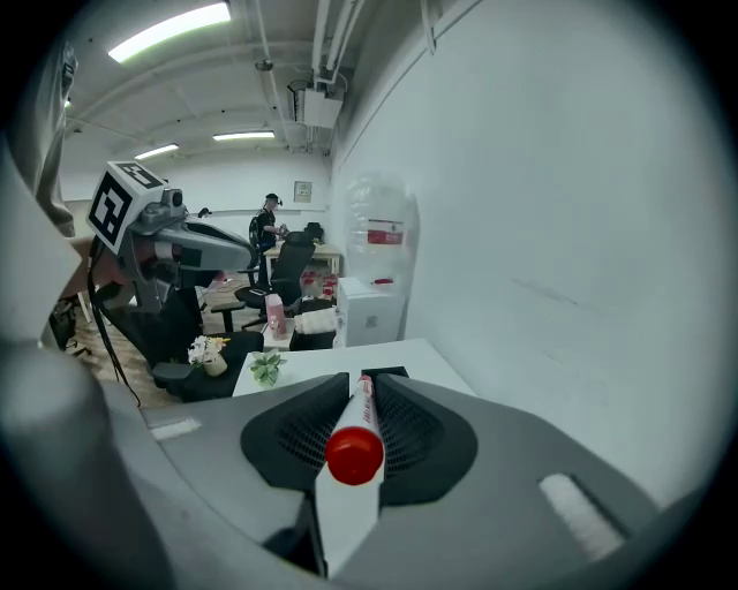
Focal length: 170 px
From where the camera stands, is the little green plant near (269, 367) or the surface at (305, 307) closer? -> the little green plant near (269, 367)
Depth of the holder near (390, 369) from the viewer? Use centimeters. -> roughly 32.2cm
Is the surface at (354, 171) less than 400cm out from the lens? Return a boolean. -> true
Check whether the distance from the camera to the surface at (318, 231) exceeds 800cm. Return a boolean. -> false
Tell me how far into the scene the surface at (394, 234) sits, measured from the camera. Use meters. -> roughly 0.709m
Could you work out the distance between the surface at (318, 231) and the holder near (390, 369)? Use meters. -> roughly 4.404m
